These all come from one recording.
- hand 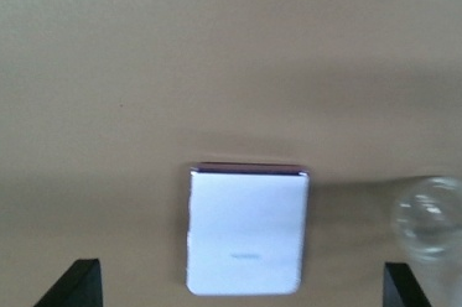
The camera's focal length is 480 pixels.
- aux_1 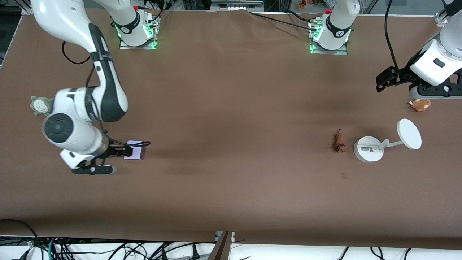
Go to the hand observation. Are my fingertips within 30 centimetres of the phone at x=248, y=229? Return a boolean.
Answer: True
